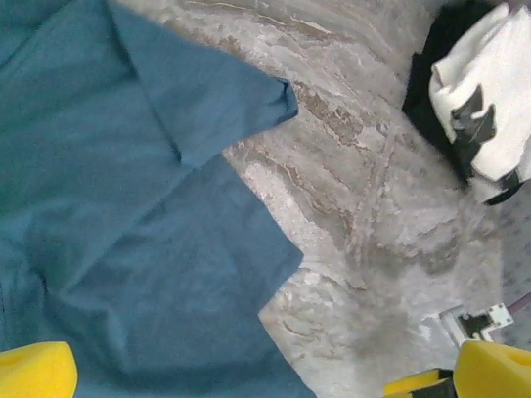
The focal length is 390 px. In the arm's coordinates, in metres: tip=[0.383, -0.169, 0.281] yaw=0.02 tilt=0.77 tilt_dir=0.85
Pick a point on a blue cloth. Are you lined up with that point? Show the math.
Blue cloth: at (109, 235)
Going straight down, the gripper lands at: (91, 287)
Offset right in the image ≈ 0.011 m
Offset up in the image ≈ 0.042 m
Image right, in the arm's axes = (cos(yaw), sin(yaw)) = (cos(0.02), sin(0.02)) = (1.000, 0.020)
Image up, in the arm's axes = (-sin(yaw), cos(yaw)) = (-0.020, 1.000)
Move = offset right × image right + offset up × image up = 0.011 × (1.000, 0.020) + 0.042 × (-0.020, 1.000) = (0.010, 0.042) m
Target = tip + move = (0.383, -0.169) + (0.010, 0.042) = (0.393, -0.127) m
Length of the move = √(0.010² + 0.042²) = 0.043 m
Lined up (within 0.02 m)? 0.043 ≥ 0.02, so no
